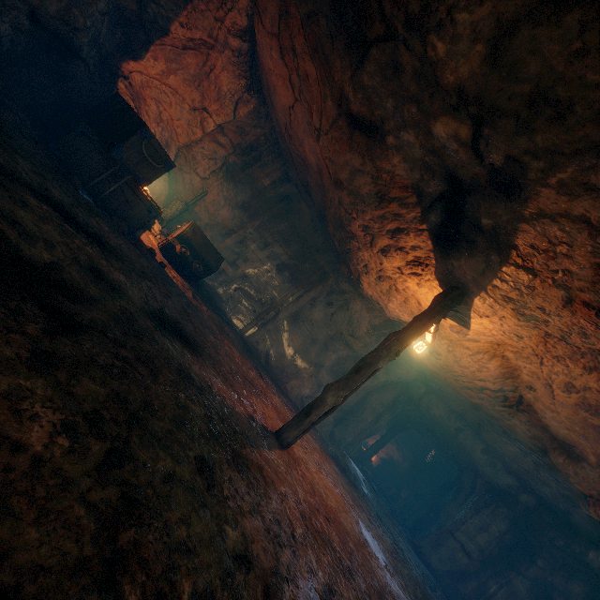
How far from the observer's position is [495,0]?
2.59 meters

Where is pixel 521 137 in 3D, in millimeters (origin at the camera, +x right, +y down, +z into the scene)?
(2354, -1727, 3186)

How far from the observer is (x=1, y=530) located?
3.78 ft

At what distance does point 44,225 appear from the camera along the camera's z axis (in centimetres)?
309

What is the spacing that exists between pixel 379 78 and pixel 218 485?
527 centimetres

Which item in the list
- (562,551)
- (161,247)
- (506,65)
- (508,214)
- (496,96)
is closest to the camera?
(506,65)

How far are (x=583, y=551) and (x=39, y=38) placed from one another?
2052 centimetres

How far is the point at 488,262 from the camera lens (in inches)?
205

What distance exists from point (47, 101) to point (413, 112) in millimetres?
7563

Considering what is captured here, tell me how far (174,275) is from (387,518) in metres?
12.2

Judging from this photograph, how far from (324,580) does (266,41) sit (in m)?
9.69

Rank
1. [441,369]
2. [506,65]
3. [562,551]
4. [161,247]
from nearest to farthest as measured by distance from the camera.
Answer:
1. [506,65]
2. [161,247]
3. [441,369]
4. [562,551]

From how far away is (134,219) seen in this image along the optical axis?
256 inches

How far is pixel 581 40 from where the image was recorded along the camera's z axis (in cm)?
235

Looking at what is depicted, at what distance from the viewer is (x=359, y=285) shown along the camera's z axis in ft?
33.2

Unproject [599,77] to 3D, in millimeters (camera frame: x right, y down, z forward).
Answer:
(2397, -1782, 2400)

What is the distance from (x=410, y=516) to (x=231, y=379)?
66.0 ft

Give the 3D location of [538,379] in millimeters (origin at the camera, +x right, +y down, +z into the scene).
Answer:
(5505, 1828, 6922)

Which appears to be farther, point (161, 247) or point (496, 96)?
point (161, 247)

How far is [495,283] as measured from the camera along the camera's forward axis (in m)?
5.33

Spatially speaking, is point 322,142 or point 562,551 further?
point 562,551

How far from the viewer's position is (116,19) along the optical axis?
283 inches

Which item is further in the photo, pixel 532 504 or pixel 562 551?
pixel 532 504
